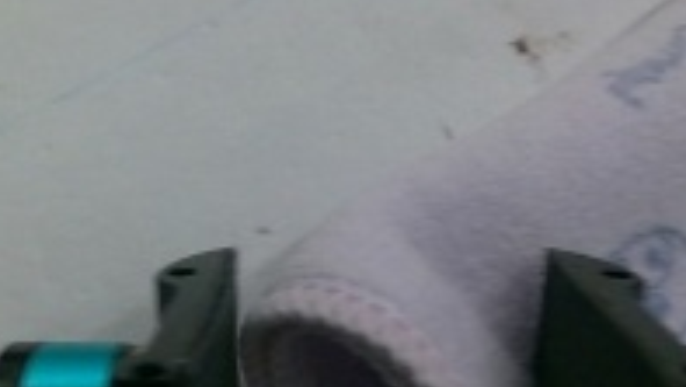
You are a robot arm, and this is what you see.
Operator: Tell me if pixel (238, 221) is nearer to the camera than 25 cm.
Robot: yes
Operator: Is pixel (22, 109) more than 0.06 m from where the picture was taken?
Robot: yes
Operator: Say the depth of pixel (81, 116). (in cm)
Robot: 12.6 cm
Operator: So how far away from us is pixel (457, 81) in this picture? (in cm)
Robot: 14.3 cm
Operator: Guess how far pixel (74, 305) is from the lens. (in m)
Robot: 0.109 m
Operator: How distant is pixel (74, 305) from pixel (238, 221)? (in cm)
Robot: 2.8 cm
